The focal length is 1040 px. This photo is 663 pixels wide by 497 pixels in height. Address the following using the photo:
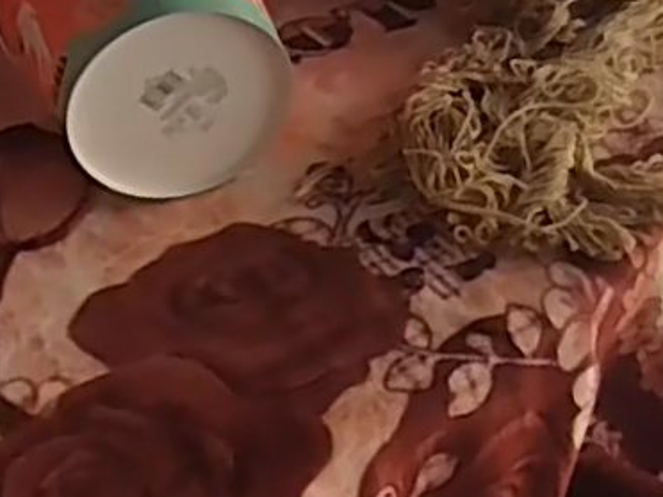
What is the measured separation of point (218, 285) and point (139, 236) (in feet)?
0.229

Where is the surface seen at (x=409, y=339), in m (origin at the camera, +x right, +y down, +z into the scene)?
(0.042, 0.047, 0.549)

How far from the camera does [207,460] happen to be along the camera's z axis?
1.636 feet

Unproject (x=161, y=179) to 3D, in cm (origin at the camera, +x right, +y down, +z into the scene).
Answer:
(-10.0, -4.3, 64.1)

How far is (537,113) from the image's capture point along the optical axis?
648 millimetres

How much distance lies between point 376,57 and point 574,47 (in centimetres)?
14.8

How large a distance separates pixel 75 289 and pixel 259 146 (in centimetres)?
14.2

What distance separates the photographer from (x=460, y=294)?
571 mm

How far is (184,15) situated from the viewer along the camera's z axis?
0.576 m

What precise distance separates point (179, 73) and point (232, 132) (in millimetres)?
57

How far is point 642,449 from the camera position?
0.712 metres

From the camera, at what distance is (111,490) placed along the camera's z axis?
1.612ft

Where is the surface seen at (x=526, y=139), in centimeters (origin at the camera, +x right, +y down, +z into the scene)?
(12.2, -6.8, 63.6)

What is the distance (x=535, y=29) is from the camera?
73.7cm

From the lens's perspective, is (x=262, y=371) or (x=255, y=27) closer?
(x=262, y=371)

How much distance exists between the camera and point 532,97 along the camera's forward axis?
0.660m

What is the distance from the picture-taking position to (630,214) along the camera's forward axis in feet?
1.996

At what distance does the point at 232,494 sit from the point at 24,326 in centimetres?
15.7

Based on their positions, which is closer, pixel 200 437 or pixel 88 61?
pixel 200 437

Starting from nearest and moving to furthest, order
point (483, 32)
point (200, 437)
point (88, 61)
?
point (200, 437) < point (88, 61) < point (483, 32)

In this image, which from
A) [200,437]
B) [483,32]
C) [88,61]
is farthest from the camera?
[483,32]

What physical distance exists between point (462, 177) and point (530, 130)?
0.067 meters
